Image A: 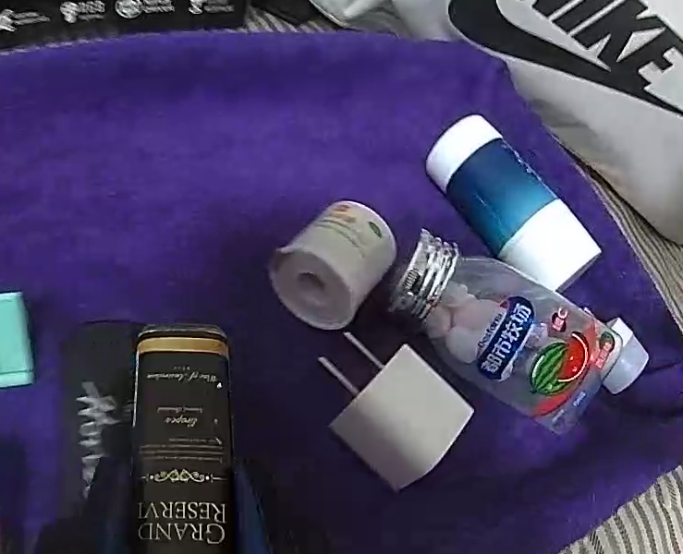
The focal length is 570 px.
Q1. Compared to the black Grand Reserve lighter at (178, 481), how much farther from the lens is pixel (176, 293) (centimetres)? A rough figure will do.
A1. Approx. 6 centimetres

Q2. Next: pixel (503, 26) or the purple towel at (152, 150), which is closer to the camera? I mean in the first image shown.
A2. The purple towel at (152, 150)

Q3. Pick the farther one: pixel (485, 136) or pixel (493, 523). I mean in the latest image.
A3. Pixel (485, 136)

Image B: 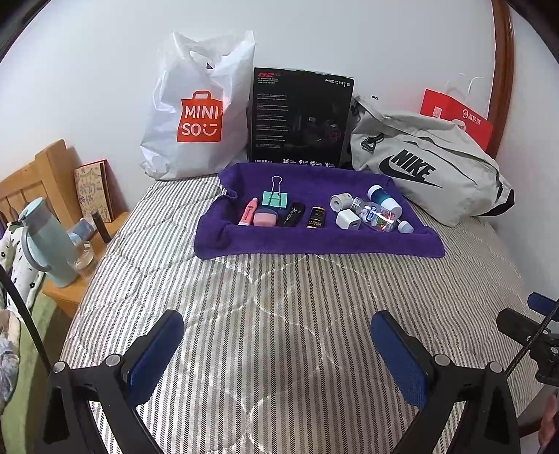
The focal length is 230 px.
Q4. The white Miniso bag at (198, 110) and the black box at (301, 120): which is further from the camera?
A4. The black box

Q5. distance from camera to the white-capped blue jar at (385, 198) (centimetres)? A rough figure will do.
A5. Approx. 38 centimetres

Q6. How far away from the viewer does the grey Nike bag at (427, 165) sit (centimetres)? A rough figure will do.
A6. Approx. 38 centimetres

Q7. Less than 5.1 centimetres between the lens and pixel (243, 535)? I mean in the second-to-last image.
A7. Nope

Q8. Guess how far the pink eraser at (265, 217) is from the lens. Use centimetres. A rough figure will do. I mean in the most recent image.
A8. Approx. 33 centimetres

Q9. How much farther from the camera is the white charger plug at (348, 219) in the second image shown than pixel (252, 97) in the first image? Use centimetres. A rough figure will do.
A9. 11 centimetres

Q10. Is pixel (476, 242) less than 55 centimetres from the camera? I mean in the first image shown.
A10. Yep

